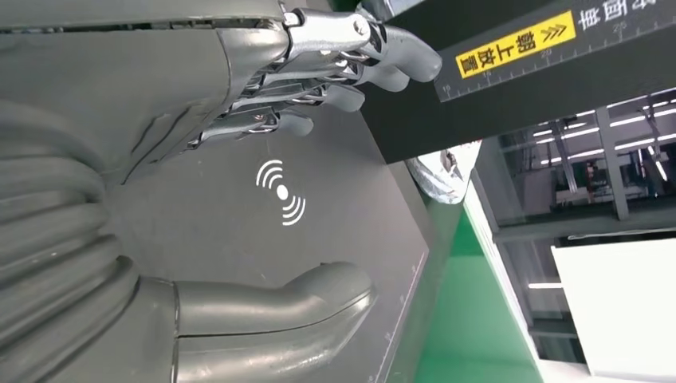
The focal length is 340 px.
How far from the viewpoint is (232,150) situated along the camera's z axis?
25.0 centimetres

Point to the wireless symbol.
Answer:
[281, 192]

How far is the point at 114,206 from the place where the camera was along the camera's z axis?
178mm
